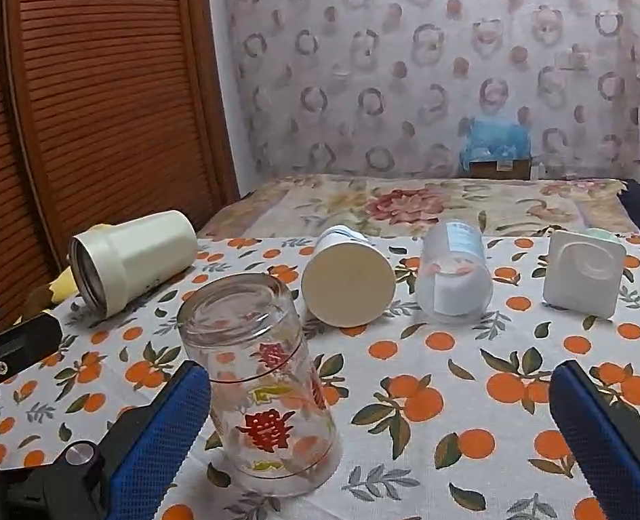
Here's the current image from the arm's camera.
The camera sees the spot at 272,40 at a depth of 209cm.
Seen from the camera, the spot at 30,285 lies at a depth of 83cm.
The spot at 483,102 and the spot at 272,40 are 120cm apart.
Between the spot at 146,456 and the spot at 264,169, the one lying at greater depth is the spot at 264,169.
